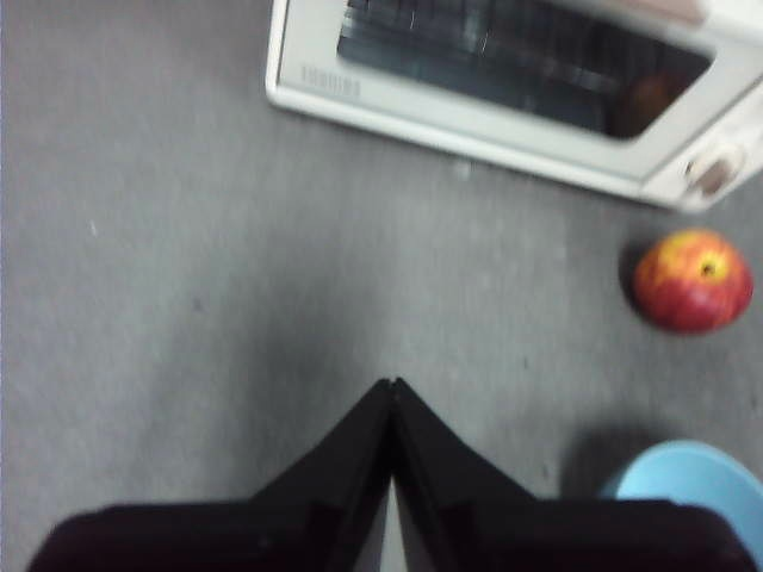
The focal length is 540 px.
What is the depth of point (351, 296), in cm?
36.0
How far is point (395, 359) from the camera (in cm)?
34.8
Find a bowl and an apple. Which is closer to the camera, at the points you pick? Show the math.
Bowl: at (698, 479), depth ≈ 32.5 cm
Apple: at (690, 280), depth ≈ 38.5 cm
Compare the depths: 32.5 < 38.5
Closer: bowl
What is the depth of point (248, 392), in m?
0.31
